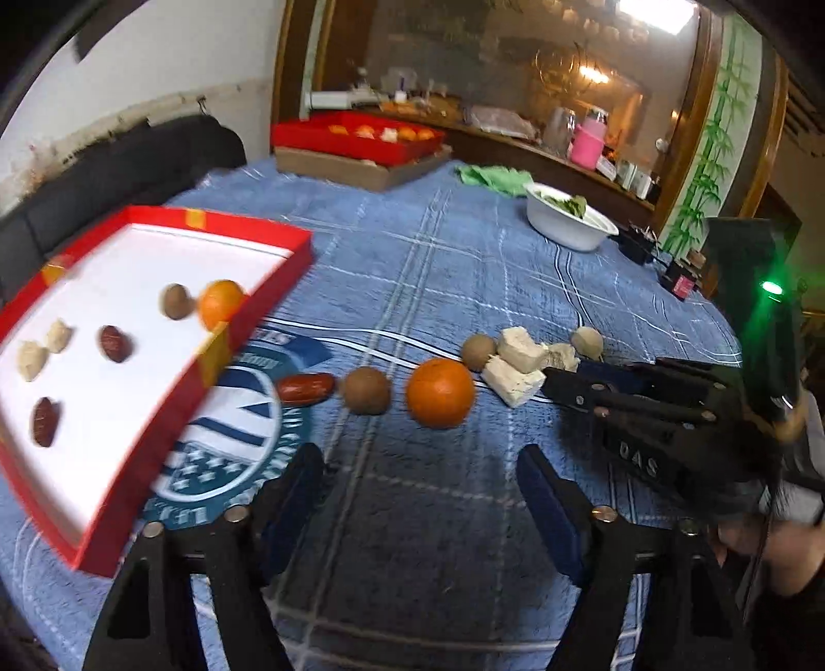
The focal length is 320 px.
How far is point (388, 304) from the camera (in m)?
0.219
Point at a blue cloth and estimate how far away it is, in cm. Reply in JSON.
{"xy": [422, 564], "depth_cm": 11.1}
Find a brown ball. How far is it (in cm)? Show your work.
Position in the image: (365, 390)
Endpoints: (341, 390), (391, 390)
Apparent size = 391 - 341 = 50 px
Real size: about 2.3 cm
Distance from the camera = focal length * real size / apparent size = 320 * 2.3 / 50 = 14.7 cm
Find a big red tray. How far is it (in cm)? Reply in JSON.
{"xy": [159, 383], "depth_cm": 13.4}
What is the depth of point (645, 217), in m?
0.618
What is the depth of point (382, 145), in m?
0.359
